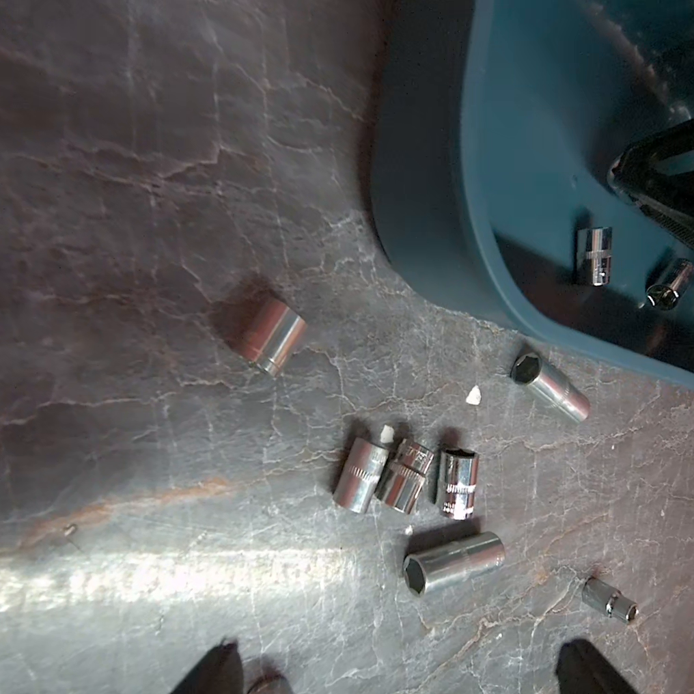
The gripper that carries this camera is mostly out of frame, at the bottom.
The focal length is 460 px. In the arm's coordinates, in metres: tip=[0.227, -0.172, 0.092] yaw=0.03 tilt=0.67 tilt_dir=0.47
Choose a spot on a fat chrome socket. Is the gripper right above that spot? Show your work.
Fat chrome socket: pixel (457, 465)
Going straight down, the gripper lands at: (262, 518)
Offset right in the image ≈ 0.078 m
Offset up in the image ≈ 0.007 m
Image right, in the arm's axes = (cos(yaw), sin(yaw)) = (cos(0.03), sin(0.03)) = (1.000, 0.030)
Image up, in the arm's axes = (-sin(yaw), cos(yaw)) = (-0.030, 1.000)
Move = offset right * image right + offset up * image up = 0.078 * (1.000, 0.030) + 0.007 * (-0.030, 1.000) = (0.078, 0.009) m
Goal = tip + move = (0.227, -0.172) + (0.078, 0.009) = (0.305, -0.163) m
Distance to move = sqrt(0.078^2 + 0.009^2) = 0.079 m
Lined up (within 0.02 m)? 0.079 >= 0.02, so no
